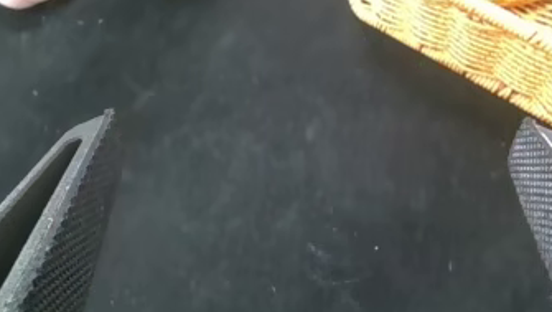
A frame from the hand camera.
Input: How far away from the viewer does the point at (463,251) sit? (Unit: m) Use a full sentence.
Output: The range from the camera to the point at (463,251) is 0.293 m.
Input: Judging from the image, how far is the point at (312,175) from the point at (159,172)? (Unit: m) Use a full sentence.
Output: The point at (312,175) and the point at (159,172) sit about 0.098 m from each other.
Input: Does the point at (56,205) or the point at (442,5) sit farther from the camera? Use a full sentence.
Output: Seen from the camera, of the point at (56,205) and the point at (442,5) the further one is the point at (442,5).
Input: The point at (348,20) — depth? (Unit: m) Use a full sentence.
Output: The point at (348,20) appears at a camera distance of 0.364 m.
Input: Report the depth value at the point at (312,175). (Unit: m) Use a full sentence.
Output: Along the camera's viewing axis, the point at (312,175) is 0.326 m out.
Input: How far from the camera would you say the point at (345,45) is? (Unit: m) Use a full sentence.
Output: The distance between the lens and the point at (345,45) is 0.357 m.
